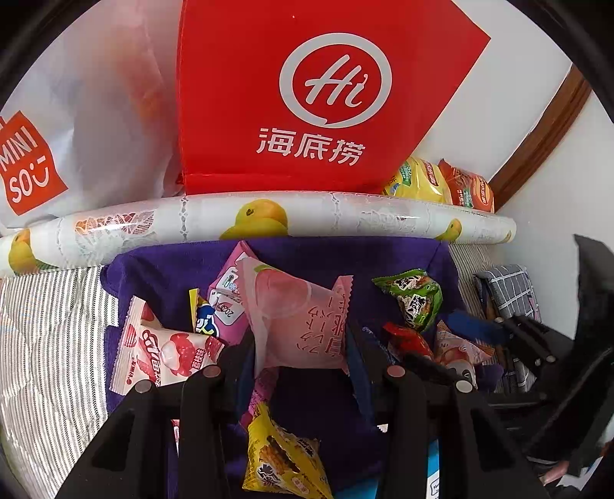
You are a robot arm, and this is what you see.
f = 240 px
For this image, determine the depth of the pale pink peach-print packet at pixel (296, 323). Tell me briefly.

That's 104 mm.

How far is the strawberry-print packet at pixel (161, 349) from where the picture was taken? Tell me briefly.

It's about 106 mm away.

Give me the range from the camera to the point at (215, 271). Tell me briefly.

Maybe 182 mm.

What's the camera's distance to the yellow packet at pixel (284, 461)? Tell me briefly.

I'd estimate 90 mm.

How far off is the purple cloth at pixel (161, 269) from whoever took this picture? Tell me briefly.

Close to 163 mm.

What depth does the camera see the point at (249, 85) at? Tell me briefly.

122 mm or so.

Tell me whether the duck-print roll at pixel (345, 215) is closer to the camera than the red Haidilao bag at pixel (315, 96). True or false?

false

